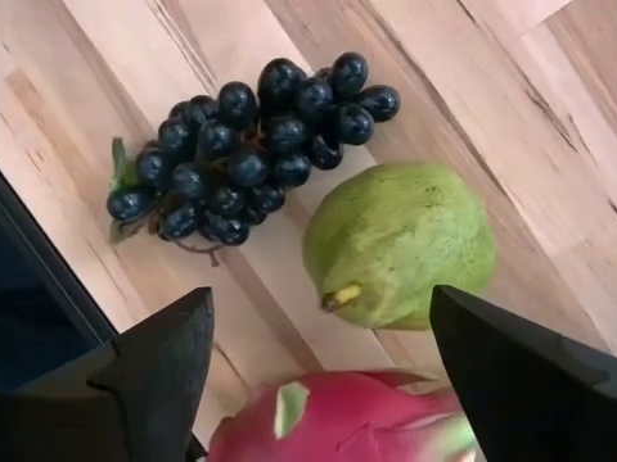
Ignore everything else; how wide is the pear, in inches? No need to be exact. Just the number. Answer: 3
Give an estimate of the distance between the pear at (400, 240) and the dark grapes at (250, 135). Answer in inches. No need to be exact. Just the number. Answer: 3
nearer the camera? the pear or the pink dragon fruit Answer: pear
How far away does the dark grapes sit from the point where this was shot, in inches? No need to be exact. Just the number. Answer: 7
